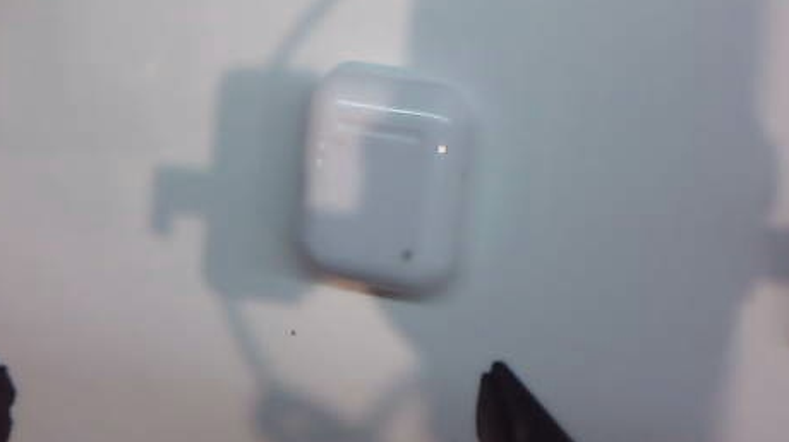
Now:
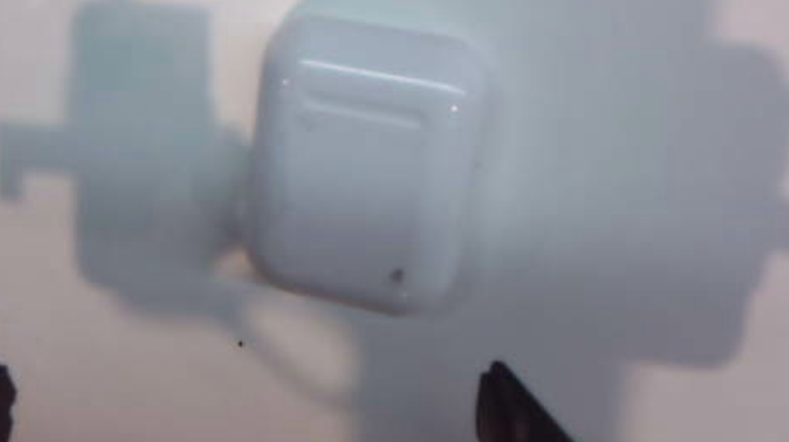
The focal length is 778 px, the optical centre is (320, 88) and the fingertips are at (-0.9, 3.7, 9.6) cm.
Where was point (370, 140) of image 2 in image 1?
[384, 153]
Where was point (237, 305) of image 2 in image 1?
[300, 299]
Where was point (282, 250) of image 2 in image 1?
[323, 240]
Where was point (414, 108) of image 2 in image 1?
[414, 129]
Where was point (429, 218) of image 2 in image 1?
[427, 211]
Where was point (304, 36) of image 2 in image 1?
[339, 83]
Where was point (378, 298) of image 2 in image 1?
[394, 275]
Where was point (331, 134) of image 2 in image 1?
[357, 149]
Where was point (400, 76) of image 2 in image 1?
[405, 110]
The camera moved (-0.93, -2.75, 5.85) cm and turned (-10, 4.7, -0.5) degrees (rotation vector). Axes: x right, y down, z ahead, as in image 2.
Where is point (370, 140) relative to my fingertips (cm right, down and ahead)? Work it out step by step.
In image 1: (384, 153)
Lens distortion: small
Corrected for the turn = (384, 153) rotated by (10, -4.7, 0.5) degrees = (320, 17)
Parallax in y = 17 - 140 = -123 px
Pixels from centre = 17 - 88 = -71 px
Depth = (focal length * move down - pixels from centre * move ahead) / parallax = (778 * (-2.75) - (-71) * 5.85) / (-123) = (-2139.5 - (-415.35)) / (-123) = -1724.15 / (-123) = 14.0 cm
Right of the camera = (x - centre x) * depth / focal length = (370 - 320) * 14.0 / 778 = 0.9 cm
Down from the camera = (y - centre y) * depth / focal length = (140 - 88) * 14.0 / 778 = 0.9 cm
Offset = (right, down, depth) - fingertips = (0.9, 0.9, 14.0) - (-0.9, 3.7, 9.6) = (1.8, -2.8, 4.4) cm
If I closed now, would that point be between the fingertips? no
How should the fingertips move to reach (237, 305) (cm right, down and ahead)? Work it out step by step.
In image 1: (300, 299)
Lens distortion: small
Corrected for the turn = (300, 299) rotated by (10, -4.7, 0.5) degrees = (236, 159)
Parallax in y = 159 - 305 = -146 px
Pixels from centre = 159 - 88 = 71 px
Depth = (focal length * move down - pixels from centre * move ahead) / parallax = (778 * (-2.75) - 71 * 5.85) / (-146) = (-2139.5 - 415.35) / (-146) = -2554.85 / (-146) = 17.5 cm
Right of the camera = (x - centre x) * depth / focal length = (237 - 320) * 17.5 / 778 = -1.9 cm
Down from the camera = (y - centre y) * depth / focal length = (305 - 88) * 17.5 / 778 = 4.9 cm
Offset = (right, down, depth) - fingertips = (-1.9, 4.9, 17.5) - (-0.9, 3.7, 9.6) = (-1.0, 1.2, 7.9) cm
If I closed now, would that point be between the fingertips? no
